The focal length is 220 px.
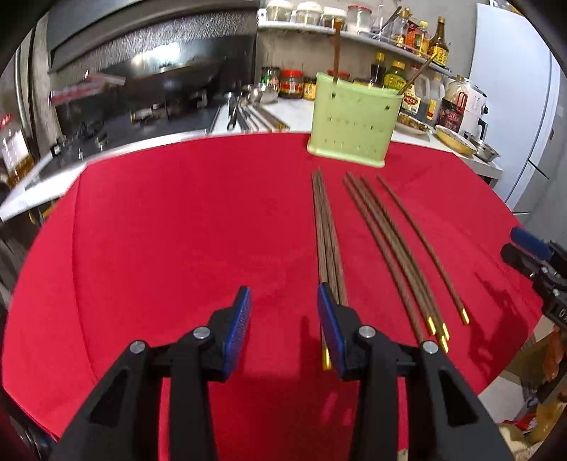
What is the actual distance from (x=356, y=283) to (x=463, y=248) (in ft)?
0.607

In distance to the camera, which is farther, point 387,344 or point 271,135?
point 271,135

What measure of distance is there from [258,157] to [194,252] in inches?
7.67

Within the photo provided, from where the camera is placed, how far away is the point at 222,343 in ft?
0.239

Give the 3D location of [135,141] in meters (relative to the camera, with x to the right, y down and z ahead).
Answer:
(-0.336, -0.223, 0.377)

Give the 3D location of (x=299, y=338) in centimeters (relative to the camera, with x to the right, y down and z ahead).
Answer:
(1.2, 7.3, 15.0)

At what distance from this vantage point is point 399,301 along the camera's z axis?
0.563 ft

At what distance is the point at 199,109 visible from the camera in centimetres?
51.4

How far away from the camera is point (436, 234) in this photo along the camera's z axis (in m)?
0.235

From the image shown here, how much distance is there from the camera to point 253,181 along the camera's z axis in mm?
277

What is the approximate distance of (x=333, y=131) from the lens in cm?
31.1

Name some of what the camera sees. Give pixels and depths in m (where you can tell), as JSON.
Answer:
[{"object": "white fridge", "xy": [513, 99]}, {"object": "group", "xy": [389, 248], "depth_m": 0.214}, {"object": "red table", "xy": [177, 231], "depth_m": 0.213}, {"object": "green perforated utensil holder", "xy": [352, 120], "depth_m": 0.290}]

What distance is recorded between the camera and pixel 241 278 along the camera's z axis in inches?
7.16

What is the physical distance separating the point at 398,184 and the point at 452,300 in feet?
0.661

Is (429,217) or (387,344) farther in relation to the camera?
(429,217)

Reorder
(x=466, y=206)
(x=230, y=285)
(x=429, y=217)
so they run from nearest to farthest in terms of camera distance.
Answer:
(x=230, y=285)
(x=429, y=217)
(x=466, y=206)

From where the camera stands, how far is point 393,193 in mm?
280

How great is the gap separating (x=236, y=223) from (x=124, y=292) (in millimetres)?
134
